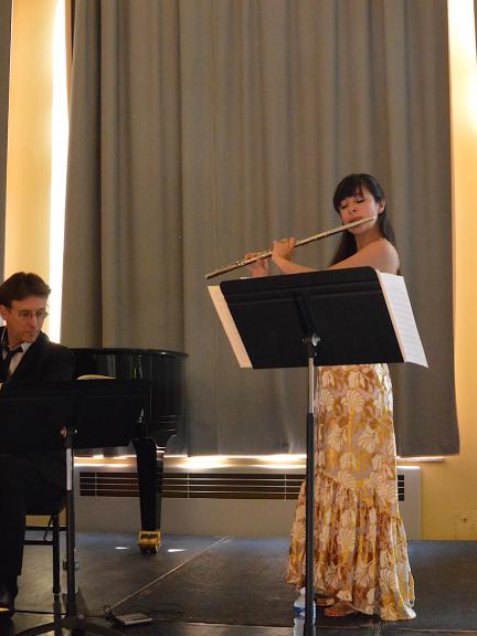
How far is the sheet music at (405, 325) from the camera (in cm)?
241.2
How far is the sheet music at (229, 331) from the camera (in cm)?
253.7
